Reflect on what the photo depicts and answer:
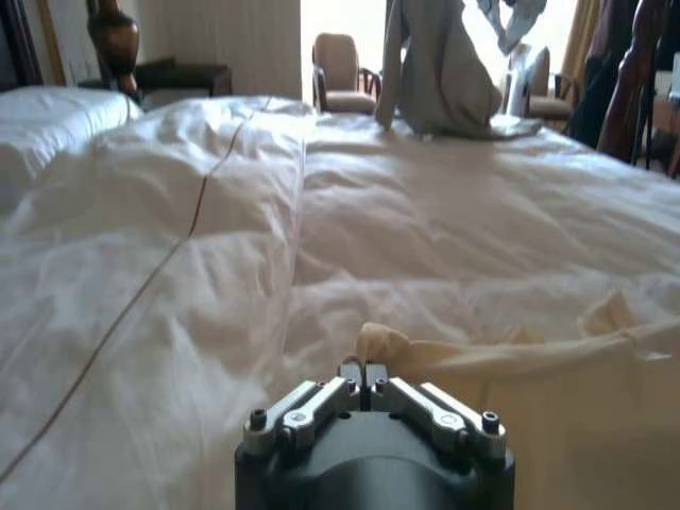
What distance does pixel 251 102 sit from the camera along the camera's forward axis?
1.367 metres

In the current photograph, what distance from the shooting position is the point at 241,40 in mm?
2971

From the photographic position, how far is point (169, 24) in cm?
285.1

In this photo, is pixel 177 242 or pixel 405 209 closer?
pixel 177 242

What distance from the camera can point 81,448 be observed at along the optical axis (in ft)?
0.771

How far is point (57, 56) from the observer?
1566 millimetres

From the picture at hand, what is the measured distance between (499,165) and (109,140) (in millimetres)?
1013

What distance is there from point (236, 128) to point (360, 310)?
638 mm

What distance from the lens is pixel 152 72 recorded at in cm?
230.0

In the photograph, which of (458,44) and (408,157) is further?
(458,44)

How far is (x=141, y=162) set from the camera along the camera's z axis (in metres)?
0.651

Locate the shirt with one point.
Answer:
(553, 372)

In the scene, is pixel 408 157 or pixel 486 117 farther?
pixel 486 117

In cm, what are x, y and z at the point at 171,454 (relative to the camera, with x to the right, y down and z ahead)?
(-12.7, 10.7, 24.9)

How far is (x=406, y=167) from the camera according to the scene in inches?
38.17

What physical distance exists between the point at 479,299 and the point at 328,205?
1.067ft

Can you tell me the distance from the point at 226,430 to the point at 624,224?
2.619 ft

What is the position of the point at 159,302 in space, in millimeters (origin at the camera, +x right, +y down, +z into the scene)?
(-193, 34, 357)
